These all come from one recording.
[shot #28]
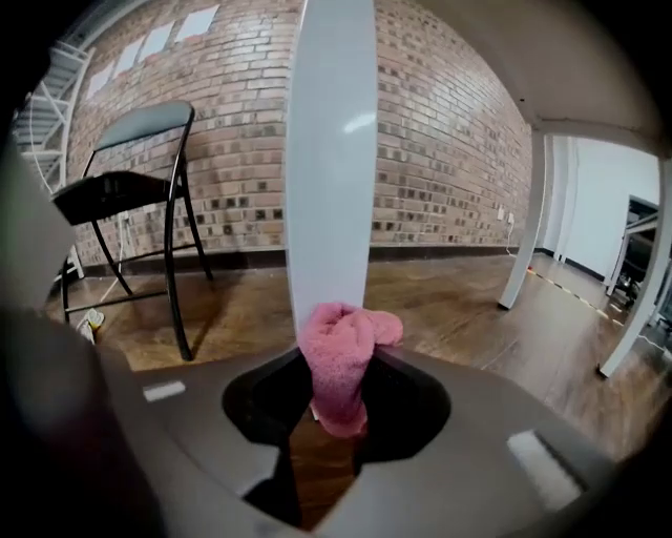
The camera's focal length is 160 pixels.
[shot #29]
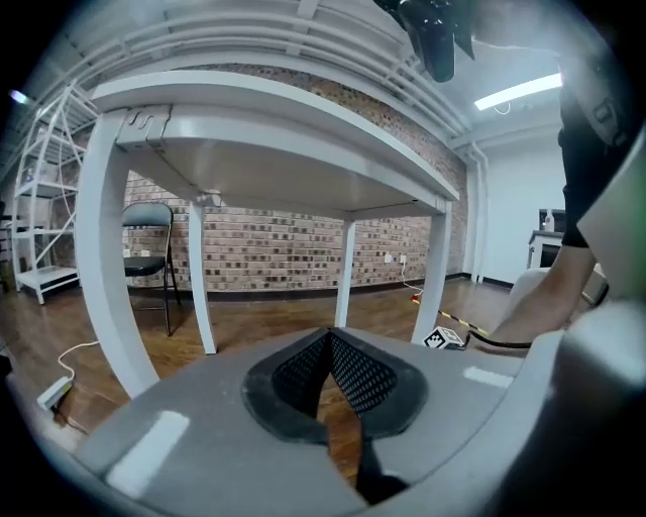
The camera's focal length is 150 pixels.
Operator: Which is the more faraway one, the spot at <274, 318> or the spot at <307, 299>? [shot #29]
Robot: the spot at <307, 299>
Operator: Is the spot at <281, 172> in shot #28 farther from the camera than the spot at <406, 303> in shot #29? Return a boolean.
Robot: false
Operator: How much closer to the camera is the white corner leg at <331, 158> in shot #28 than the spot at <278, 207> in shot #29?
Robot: 588 millimetres
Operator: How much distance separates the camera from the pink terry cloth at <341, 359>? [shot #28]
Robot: 79 millimetres
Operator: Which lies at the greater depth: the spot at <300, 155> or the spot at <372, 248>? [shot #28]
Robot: the spot at <372, 248>
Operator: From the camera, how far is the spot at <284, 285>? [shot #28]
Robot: 598 millimetres
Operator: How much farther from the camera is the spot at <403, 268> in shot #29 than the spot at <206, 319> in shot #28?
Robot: 1433 millimetres
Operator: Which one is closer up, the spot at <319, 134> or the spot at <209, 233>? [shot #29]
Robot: the spot at <319, 134>
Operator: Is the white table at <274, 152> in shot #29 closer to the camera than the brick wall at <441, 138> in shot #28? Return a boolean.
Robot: true
